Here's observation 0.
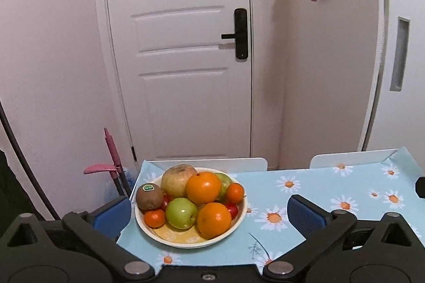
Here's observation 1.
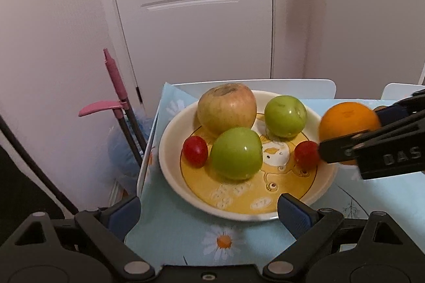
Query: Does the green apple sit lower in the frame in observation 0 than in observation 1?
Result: Yes.
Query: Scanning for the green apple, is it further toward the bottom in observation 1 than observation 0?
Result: No.
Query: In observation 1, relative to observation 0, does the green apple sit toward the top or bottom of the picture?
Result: Top.
